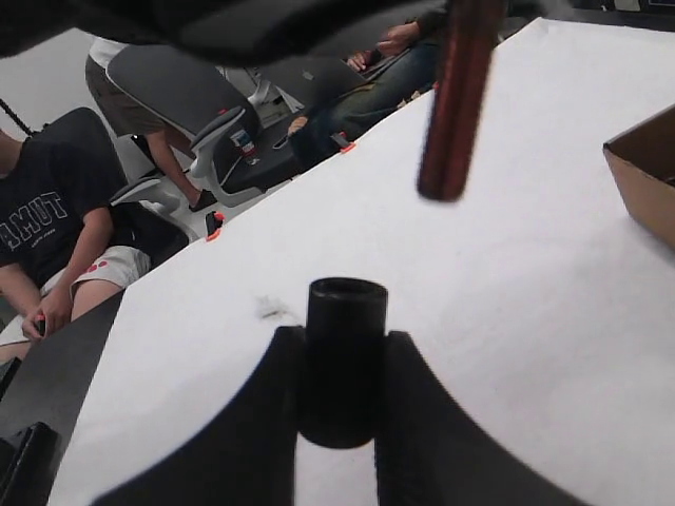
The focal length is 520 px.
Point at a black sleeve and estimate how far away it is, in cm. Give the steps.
Position in the image: (76, 169)
Opposite edges: (65, 145), (95, 207)
Size in the image = sqrt((95 - 65)^2 + (207 - 145)^2) = 69 px
Real size ≈ 20.8 cm
Distance from the camera = focal length * real size / size in the image = 520 * 20.8 / 69 = 156.8 cm
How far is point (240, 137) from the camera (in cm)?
215.1
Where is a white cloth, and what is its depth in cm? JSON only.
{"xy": [533, 295], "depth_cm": 28.0}
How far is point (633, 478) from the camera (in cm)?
18.9
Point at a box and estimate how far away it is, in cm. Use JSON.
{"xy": [640, 155], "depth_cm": 27.8}
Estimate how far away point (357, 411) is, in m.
0.114
